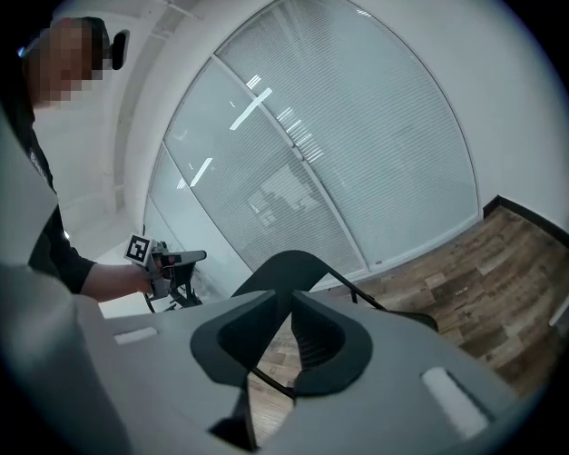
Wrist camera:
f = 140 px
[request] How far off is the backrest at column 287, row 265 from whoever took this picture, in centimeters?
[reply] 50.4 cm
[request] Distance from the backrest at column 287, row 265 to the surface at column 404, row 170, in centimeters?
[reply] 91.3 cm
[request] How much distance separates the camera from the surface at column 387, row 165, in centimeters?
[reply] 69.0 cm
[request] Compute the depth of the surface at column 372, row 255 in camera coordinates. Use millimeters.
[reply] 980 mm
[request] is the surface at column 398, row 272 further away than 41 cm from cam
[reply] Yes
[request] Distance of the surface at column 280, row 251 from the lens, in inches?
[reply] 50.3 in
